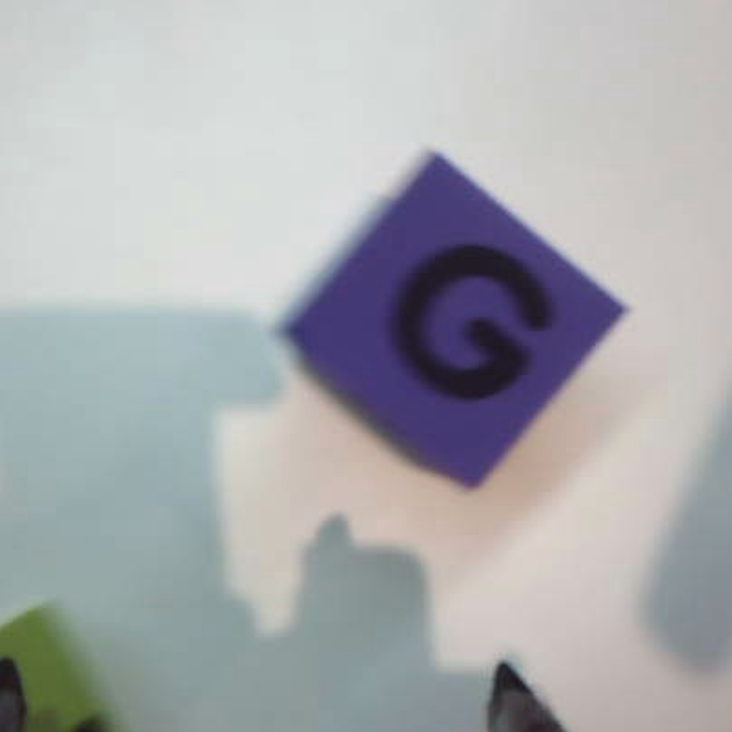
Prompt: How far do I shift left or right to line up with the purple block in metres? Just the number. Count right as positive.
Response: +0.031

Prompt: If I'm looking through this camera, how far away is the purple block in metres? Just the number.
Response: 0.152

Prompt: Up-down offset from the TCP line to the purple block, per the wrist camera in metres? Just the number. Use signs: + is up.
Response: +0.012

